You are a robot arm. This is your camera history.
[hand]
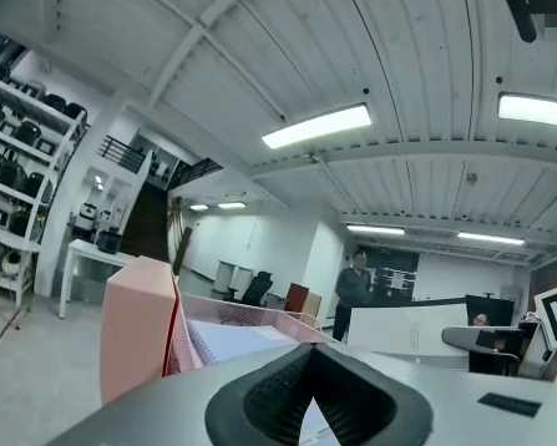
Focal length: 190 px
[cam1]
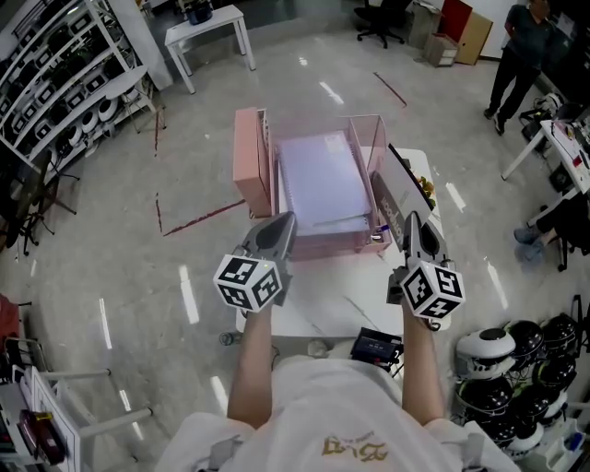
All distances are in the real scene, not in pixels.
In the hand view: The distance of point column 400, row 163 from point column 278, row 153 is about 1.8 meters.
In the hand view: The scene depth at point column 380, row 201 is 3.2 meters.
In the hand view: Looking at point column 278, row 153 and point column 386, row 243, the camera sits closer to point column 278, row 153.
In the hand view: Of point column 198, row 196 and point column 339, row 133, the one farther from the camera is point column 198, row 196.
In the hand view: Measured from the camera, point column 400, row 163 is 2.2 meters away.
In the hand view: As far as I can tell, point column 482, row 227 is 2.2 meters from the camera.
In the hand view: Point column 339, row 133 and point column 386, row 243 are 3.3 meters apart.
